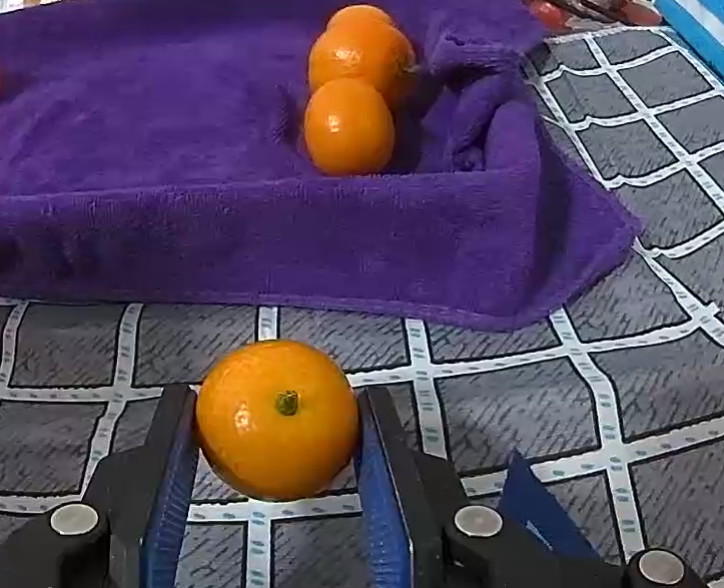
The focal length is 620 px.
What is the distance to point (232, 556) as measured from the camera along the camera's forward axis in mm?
129

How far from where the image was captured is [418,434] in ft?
0.476

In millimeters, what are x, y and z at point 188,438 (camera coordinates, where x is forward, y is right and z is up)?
(102, -29, -25)

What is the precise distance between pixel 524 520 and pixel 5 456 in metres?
0.135

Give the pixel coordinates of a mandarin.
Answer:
(277, 418)

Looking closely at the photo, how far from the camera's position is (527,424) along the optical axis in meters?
0.145

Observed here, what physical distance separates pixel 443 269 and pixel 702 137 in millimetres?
139

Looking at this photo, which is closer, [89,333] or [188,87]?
[89,333]

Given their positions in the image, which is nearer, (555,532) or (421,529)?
(421,529)

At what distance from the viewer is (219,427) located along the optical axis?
0.103 m

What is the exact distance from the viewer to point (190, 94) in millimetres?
271

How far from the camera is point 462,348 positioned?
0.168 metres

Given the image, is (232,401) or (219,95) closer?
(232,401)

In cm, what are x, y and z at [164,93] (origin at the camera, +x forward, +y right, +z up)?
(27.4, -9.3, 9.6)

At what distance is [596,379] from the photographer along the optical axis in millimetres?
150

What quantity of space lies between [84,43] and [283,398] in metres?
0.300

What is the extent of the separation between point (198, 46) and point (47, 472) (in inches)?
9.60

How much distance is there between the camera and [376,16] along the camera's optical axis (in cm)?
26.1
